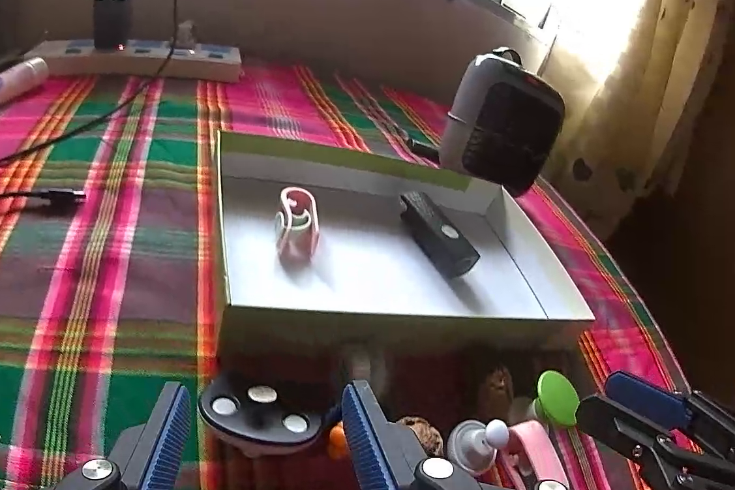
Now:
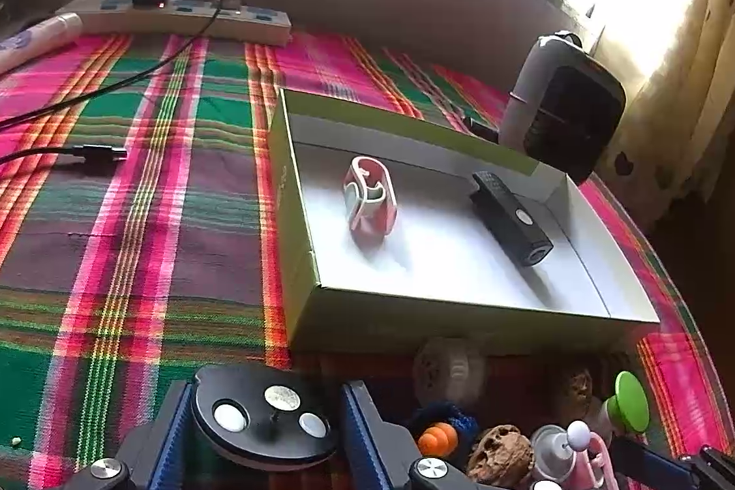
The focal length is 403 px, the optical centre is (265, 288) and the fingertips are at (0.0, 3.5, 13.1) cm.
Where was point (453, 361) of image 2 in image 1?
[357, 363]
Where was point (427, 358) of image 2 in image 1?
[338, 362]
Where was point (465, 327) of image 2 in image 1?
[379, 333]
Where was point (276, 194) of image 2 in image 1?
[213, 227]
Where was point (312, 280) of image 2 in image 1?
[225, 300]
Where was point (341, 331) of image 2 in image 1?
[259, 342]
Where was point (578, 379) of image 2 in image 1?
[496, 376]
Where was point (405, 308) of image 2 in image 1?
[320, 320]
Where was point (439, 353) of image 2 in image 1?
[346, 357]
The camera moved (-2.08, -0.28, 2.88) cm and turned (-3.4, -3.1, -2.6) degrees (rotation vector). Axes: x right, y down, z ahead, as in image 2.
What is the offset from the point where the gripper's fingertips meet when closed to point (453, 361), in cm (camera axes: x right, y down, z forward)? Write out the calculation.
Same point in image 1: (357, 363)
Lens distortion: too large to triangulate
Depth ≈ 12.5 cm
Right of the camera ≈ 6.4 cm
Down from the camera ≈ 2.5 cm
Offset = (right, down, depth) − fingertips = (6.4, 2.5, 12.5) − (0.0, 3.5, 13.1) = (6.4, -1.0, -0.6) cm
Between the fingers? no
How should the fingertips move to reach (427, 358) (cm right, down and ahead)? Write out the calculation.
Same point in image 1: (338, 362)
Lens distortion: too large to triangulate
Depth ≈ 13.6 cm
Right of the camera ≈ 5.9 cm
Down from the camera ≈ 2.5 cm
Offset = (right, down, depth) − fingertips = (5.9, 2.5, 13.6) − (0.0, 3.5, 13.1) = (5.9, -1.0, 0.5) cm
Between the fingers? no
